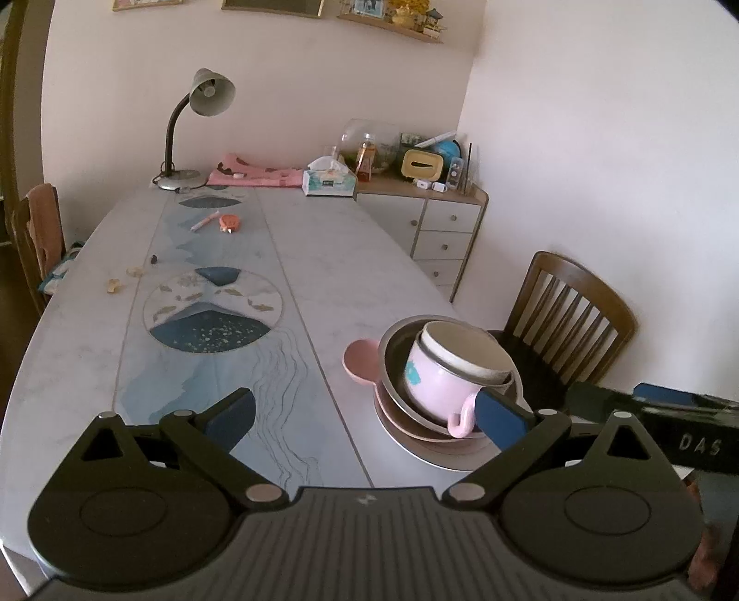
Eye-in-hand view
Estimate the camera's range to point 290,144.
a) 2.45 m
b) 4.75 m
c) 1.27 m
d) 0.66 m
c
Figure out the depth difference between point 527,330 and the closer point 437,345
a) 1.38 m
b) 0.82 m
b
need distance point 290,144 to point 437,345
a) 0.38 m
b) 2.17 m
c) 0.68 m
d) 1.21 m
d
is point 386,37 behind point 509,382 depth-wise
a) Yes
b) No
a
